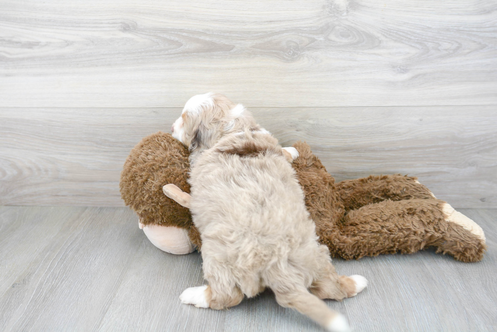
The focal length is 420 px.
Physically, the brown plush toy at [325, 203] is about 56.0 cm in length.
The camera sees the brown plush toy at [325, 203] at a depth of 68.0 cm.
